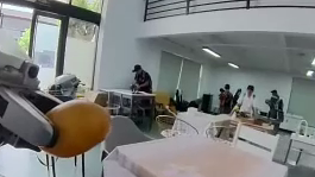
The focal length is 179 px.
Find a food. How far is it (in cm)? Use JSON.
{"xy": [75, 127], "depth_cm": 18.5}
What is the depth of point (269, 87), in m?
6.315
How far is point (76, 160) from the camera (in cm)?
214.0
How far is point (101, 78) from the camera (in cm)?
480.4
